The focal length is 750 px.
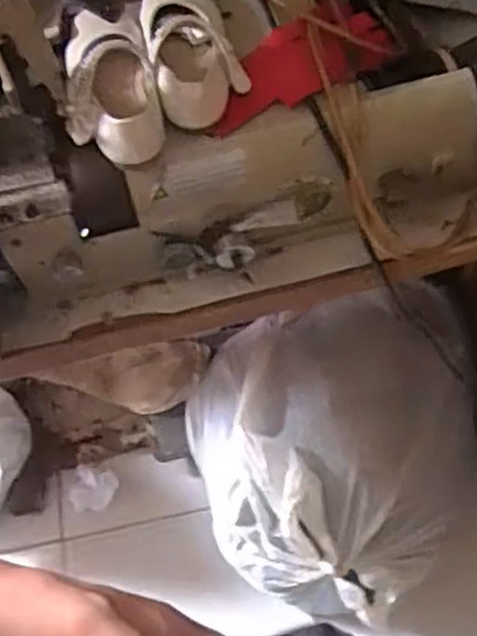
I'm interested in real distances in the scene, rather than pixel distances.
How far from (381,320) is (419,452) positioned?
0.208m

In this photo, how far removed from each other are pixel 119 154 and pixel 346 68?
0.751 feet

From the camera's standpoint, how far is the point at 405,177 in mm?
712

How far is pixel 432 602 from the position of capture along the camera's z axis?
1269 mm

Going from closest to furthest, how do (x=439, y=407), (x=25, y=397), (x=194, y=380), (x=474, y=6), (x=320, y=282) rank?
(x=320, y=282) → (x=474, y=6) → (x=439, y=407) → (x=194, y=380) → (x=25, y=397)

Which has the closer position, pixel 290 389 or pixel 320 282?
pixel 320 282

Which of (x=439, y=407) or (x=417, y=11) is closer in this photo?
(x=417, y=11)

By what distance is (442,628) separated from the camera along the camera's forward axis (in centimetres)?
125.4

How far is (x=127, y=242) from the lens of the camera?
27.31 inches

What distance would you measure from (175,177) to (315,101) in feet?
0.471

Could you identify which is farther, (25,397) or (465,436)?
(25,397)

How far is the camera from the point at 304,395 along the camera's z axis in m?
1.162

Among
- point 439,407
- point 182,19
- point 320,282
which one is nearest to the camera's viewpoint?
point 182,19

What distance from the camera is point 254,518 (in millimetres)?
1150

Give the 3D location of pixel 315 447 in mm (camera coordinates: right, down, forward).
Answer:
(112, 183, 1099)

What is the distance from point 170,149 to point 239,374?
643 millimetres

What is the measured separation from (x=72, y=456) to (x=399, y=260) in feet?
2.659

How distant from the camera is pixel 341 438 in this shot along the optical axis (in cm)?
112.7

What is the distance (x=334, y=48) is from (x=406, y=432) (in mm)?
629

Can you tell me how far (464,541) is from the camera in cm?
129.0

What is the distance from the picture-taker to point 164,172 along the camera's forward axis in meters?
0.640

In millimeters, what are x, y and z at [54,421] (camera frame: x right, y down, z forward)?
(-337, 184, 1399)

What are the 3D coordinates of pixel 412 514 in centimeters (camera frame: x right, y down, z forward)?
(26.0, 28.7, 114.3)
